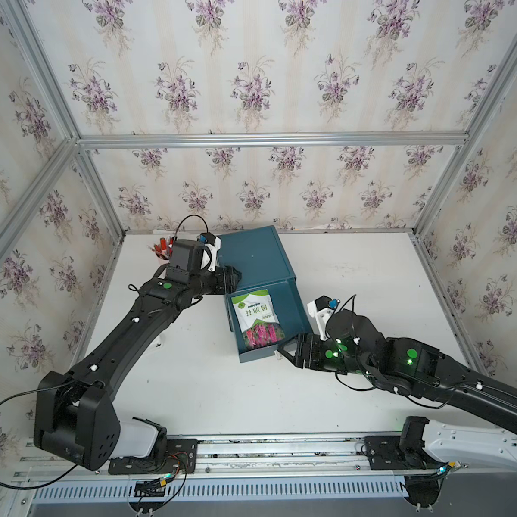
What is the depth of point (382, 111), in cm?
93.4
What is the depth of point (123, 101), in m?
0.886
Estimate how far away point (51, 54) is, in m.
0.798
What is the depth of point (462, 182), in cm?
103.5
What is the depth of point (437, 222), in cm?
117.9
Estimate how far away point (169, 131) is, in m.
0.961
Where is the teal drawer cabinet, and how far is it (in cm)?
(260, 256), 86.1 cm
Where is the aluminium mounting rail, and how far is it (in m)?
(394, 455), 0.742 m
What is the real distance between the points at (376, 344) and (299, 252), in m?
0.722
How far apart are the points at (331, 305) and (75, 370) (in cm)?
45.7
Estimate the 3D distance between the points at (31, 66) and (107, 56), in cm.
18.2
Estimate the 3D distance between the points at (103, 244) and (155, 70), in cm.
62.2
